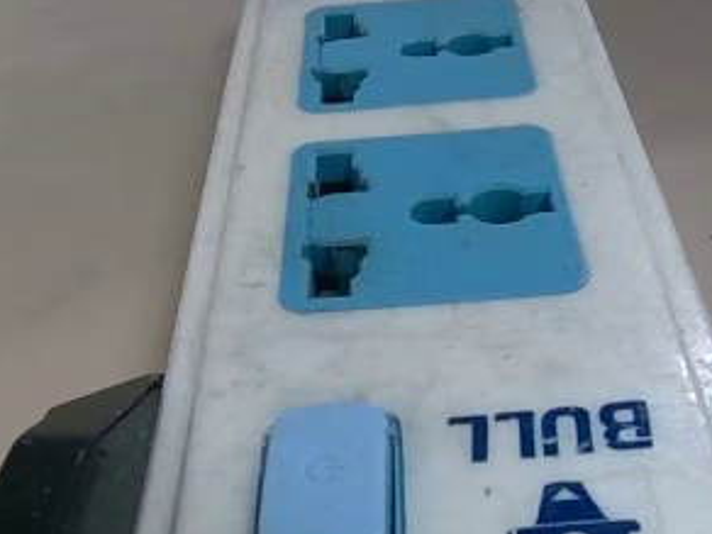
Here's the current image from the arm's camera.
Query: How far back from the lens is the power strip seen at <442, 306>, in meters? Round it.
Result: Around 0.10 m
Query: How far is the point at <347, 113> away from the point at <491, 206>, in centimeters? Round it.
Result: Around 3 cm
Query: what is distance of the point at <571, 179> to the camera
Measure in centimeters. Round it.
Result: Around 12 cm
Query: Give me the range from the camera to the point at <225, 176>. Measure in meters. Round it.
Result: Around 0.12 m
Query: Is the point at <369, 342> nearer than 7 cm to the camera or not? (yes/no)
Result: No
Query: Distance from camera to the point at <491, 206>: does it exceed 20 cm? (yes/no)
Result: No
